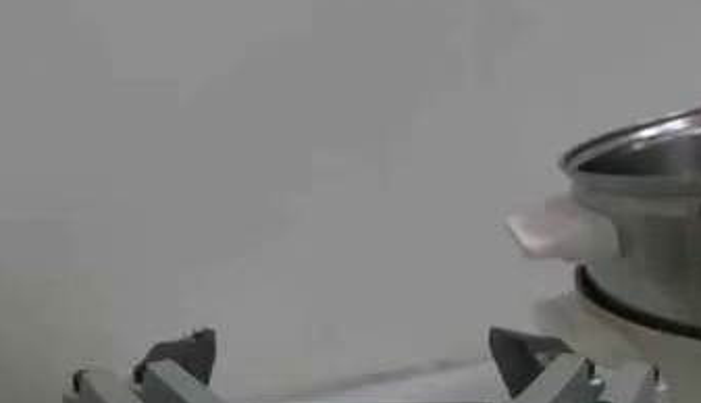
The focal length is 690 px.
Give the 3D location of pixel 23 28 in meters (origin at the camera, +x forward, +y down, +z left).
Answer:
(0.655, -0.172, 0.325)

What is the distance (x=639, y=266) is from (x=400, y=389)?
0.377 m

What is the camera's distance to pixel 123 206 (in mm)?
683

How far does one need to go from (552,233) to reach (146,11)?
469 millimetres

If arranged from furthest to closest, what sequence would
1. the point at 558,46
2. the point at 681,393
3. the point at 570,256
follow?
the point at 558,46, the point at 570,256, the point at 681,393

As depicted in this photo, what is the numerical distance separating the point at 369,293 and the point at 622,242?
0.381 m

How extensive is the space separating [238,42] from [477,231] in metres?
0.300

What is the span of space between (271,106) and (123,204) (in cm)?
18.0

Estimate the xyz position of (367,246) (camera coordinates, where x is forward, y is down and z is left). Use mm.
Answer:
(688, 44, -15)

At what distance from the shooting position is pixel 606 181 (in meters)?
0.336

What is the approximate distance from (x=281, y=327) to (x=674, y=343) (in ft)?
1.463

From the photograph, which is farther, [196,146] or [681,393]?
[196,146]

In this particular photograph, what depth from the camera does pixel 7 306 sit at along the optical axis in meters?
0.699

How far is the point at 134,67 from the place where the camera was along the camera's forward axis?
662 millimetres

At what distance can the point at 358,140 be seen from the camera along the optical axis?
26.49 inches

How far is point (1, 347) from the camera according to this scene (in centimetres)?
70.6

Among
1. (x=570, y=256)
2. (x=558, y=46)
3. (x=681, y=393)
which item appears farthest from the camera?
(x=558, y=46)

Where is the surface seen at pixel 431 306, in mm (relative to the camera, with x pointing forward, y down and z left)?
(697, 105, -80)

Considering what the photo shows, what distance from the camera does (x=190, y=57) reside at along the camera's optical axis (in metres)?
0.660

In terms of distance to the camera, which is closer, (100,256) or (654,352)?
(654,352)

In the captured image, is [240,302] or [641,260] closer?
[641,260]

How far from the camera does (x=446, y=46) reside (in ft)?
2.163

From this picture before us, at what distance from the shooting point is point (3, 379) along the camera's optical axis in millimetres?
712
